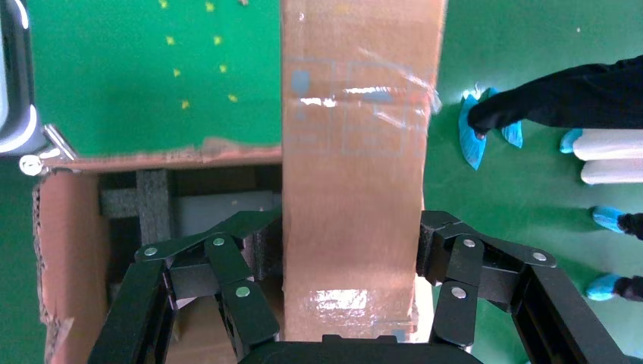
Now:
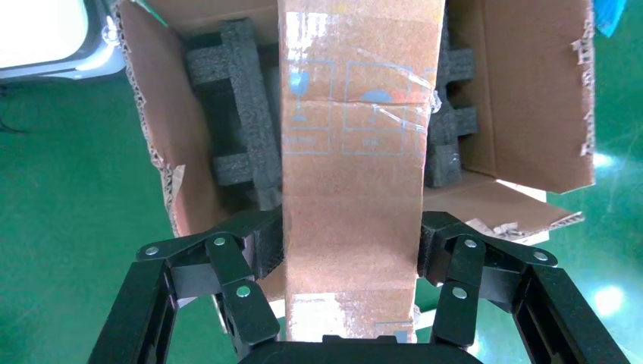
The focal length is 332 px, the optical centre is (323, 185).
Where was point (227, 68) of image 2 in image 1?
[137, 207]
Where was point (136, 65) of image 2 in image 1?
[46, 235]
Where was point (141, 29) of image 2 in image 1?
[58, 196]
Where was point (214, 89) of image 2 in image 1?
[124, 220]
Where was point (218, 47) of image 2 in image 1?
[132, 190]
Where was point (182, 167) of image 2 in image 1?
[71, 320]
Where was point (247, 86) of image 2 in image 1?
[154, 224]
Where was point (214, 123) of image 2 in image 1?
[119, 247]
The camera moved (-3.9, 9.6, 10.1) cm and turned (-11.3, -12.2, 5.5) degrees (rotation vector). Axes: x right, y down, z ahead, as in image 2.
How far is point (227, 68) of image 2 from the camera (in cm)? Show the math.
Match in image 1: (137, 207)
Lens distortion: small
With the camera's turn undone = (137, 207) rotated by (11.3, 12.2, -5.5) degrees = (221, 155)
Parallax in y = 155 - 68 = 87 px
Pixels from centre = 155 - 185 = -30 px
Depth = (focal length * move down - pixels from centre * move ahead) / parallax = (332 * 9.6 - (-30) * 10.1) / 87 = (3187.2 - (-303)) / 87 = 3490.2 / 87 = 40.1 cm
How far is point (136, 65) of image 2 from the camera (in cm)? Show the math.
Match in image 1: (46, 235)
Lens distortion: small
With the camera's turn undone = (46, 235) rotated by (11.3, 12.2, -5.5) degrees = (154, 186)
Parallax in y = 186 - 65 = 121 px
Pixels from centre = 186 - 185 = 1 px
Depth = (focal length * move down - pixels from centre * move ahead) / parallax = (332 * 9.6 - 1 * 10.1) / 121 = (3187.2 - 10.1) / 121 = 3177.1 / 121 = 26.3 cm
